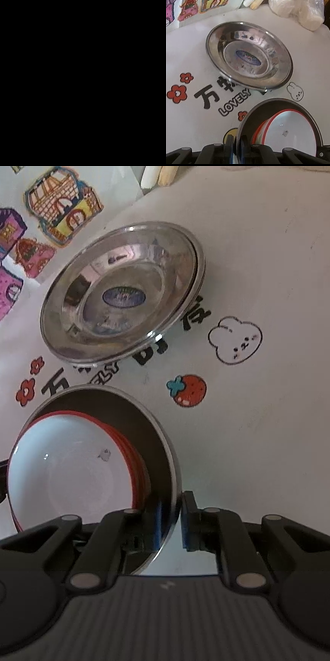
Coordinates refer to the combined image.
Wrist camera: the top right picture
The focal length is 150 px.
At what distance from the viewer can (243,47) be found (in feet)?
0.95

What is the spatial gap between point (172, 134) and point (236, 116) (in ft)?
0.33

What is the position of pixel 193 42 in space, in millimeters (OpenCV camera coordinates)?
(-105, -81, 268)

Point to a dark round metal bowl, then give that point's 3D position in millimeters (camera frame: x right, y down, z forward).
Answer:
(278, 105), at (37, 29, 177)

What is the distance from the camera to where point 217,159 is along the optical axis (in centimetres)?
9.1

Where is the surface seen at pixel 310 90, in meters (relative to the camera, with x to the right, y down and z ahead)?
(0.141, 0.016, 0.313)

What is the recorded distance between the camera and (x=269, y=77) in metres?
0.26

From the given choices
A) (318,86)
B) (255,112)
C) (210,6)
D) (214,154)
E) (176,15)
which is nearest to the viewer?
(214,154)

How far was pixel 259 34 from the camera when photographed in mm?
309

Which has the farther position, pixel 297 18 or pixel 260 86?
pixel 297 18

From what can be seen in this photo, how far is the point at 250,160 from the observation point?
0.311 ft

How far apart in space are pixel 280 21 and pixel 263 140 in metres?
0.40

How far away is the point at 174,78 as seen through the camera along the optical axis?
21.6 cm

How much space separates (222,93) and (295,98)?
147 millimetres

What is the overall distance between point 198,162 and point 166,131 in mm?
135

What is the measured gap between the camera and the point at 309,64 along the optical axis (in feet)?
1.19

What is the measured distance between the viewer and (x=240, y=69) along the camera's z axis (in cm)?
25.6

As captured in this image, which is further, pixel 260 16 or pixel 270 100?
pixel 260 16
